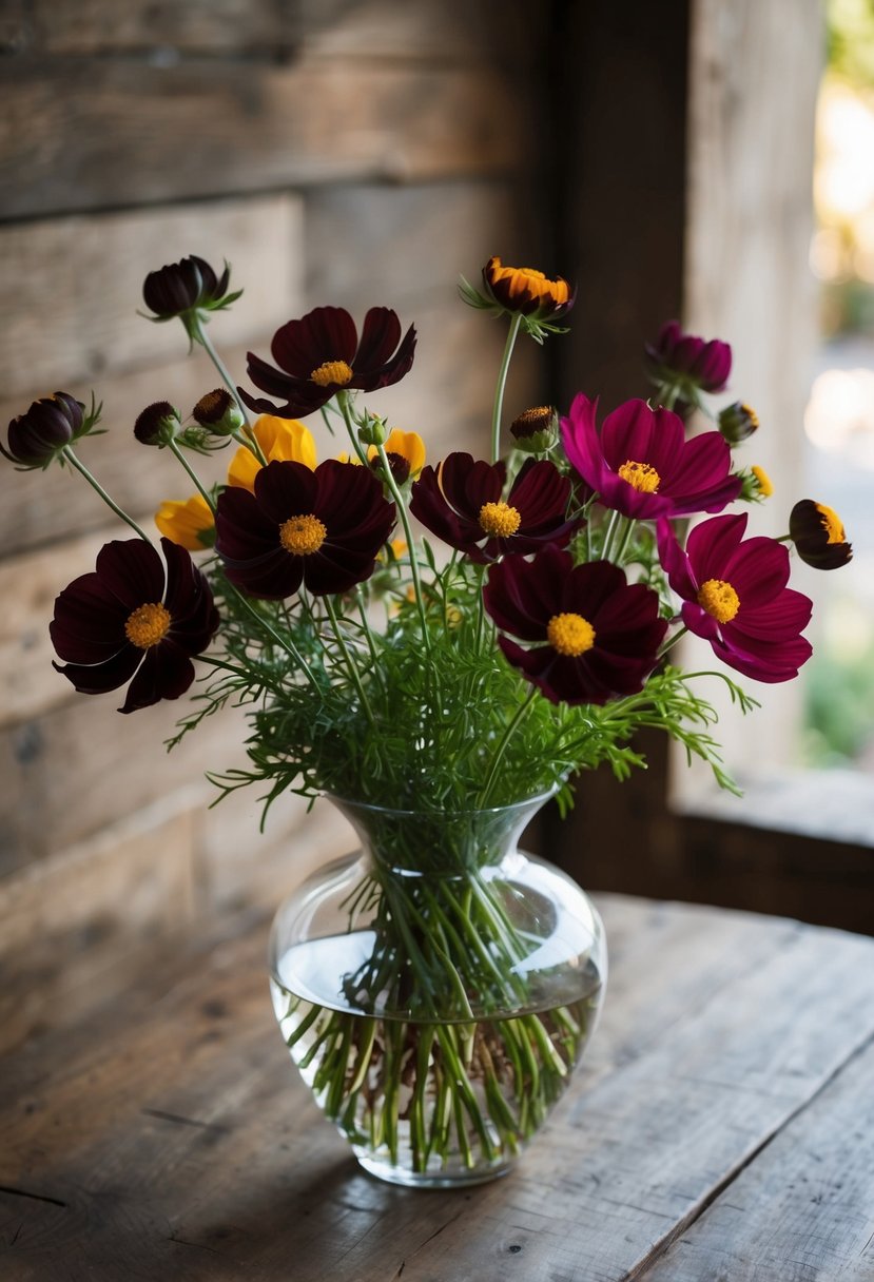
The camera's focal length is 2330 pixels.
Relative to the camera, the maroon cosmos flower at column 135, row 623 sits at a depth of 101.6 cm.
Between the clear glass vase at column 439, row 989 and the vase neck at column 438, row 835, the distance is 7.2 cm.
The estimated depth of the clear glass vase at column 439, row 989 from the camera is 109.1 cm.
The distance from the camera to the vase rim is 107.0 cm.
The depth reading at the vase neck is 109.1 cm.
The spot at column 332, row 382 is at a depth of 103.5 cm.
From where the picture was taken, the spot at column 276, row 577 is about 100.5 cm away.
